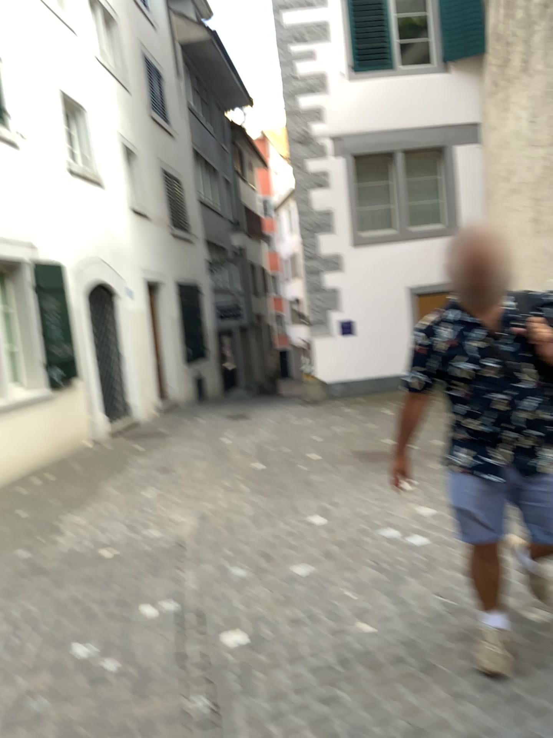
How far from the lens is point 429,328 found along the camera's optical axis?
7.77 feet

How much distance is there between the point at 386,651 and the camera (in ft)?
8.32

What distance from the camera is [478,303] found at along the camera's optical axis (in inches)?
90.4

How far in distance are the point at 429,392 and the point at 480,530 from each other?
1.79 feet

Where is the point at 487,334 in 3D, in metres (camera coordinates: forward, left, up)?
(2.26, -0.78, 0.10)

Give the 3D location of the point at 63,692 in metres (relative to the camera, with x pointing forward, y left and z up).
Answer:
(2.58, 0.89, -1.39)

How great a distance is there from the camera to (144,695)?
250cm

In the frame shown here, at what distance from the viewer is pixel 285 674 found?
2506 mm

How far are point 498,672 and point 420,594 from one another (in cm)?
74

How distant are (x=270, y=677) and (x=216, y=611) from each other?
0.75 metres

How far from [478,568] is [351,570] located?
70 centimetres

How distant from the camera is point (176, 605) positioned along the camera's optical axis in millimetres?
3355

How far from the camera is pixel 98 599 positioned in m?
3.54

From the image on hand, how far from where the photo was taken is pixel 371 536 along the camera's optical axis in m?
3.85

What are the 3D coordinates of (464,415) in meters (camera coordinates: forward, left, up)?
(2.31, -0.71, -0.20)

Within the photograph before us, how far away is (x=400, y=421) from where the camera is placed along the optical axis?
2.51 metres
